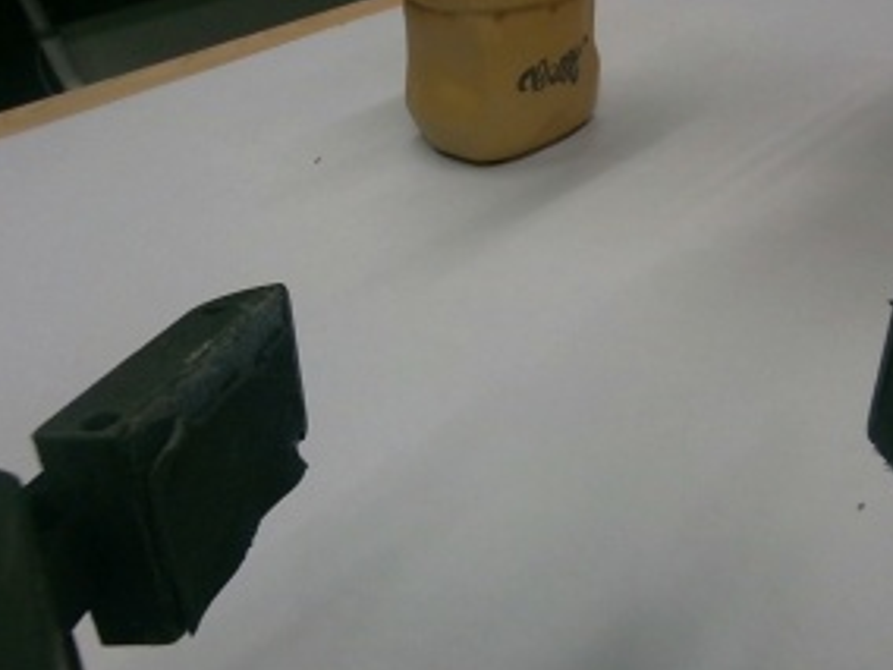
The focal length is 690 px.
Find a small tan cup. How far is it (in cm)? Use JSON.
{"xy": [501, 26], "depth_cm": 24.8}
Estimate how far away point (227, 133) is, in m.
0.323
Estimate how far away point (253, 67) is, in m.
0.384
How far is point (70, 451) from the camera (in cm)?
6.4
